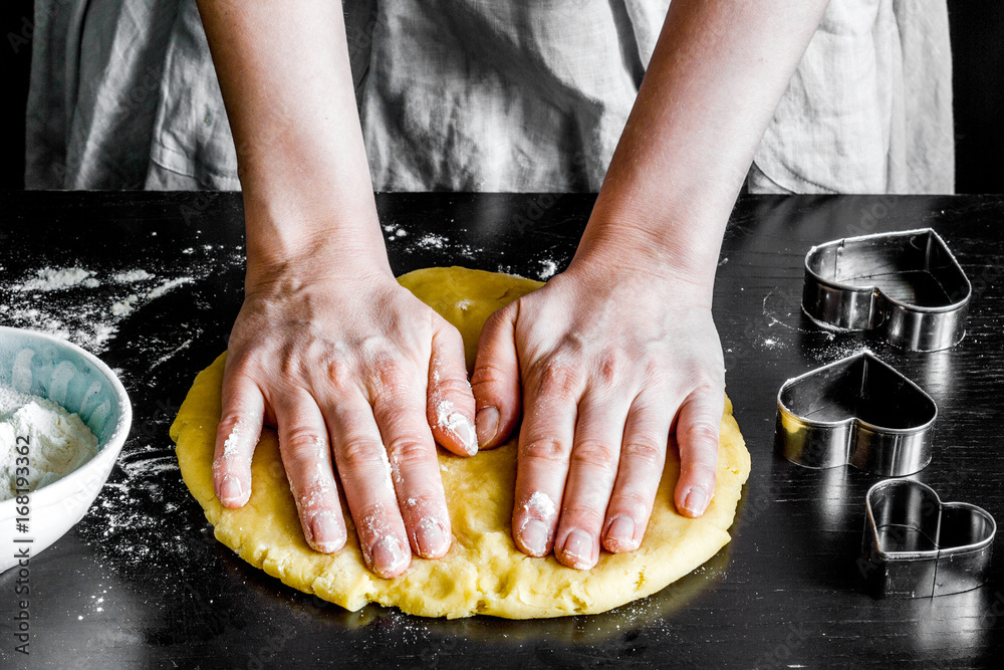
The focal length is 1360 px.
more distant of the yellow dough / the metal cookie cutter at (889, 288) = the metal cookie cutter
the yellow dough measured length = 0.26 m
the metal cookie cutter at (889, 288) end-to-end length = 0.10 m
